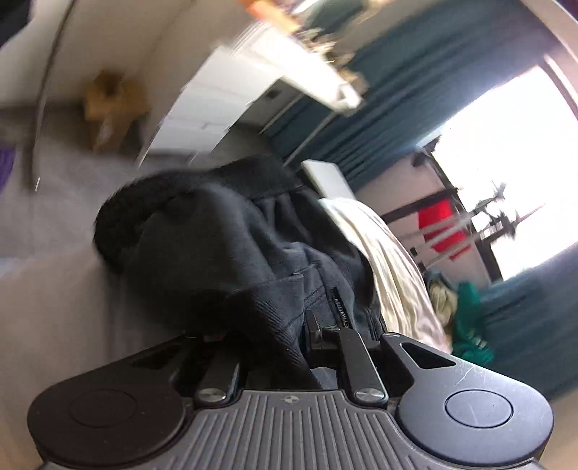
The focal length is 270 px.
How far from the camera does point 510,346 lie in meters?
1.412

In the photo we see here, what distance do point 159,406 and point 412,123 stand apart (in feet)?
6.208

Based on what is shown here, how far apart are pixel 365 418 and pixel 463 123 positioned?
7.085 feet

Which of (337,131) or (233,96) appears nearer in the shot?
(233,96)

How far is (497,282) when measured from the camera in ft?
4.820

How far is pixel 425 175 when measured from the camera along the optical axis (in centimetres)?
162.8

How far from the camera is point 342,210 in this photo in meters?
0.614

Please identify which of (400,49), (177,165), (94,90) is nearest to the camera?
(94,90)

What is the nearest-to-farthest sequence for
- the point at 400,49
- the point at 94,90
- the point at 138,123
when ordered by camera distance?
the point at 94,90
the point at 138,123
the point at 400,49

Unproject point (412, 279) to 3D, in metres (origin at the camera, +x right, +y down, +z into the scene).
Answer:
(0.317, 0.072, 0.668)

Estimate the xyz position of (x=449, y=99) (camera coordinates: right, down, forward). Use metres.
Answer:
(1.036, -1.010, 1.354)

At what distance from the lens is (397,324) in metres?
0.543

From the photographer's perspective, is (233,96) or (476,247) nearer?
(233,96)

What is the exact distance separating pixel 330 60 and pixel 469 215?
1179 mm

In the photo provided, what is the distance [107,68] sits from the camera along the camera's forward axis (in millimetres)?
734

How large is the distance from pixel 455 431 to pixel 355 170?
73.41 inches

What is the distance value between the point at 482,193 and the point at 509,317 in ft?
3.004

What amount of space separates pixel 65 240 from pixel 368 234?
35.30 inches

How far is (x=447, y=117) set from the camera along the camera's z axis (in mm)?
1391

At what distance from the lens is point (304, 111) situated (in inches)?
70.03

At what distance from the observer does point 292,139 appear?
6.112ft

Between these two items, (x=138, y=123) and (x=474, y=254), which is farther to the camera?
(x=474, y=254)

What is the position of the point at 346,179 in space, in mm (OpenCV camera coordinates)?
(370, -500, 1788)
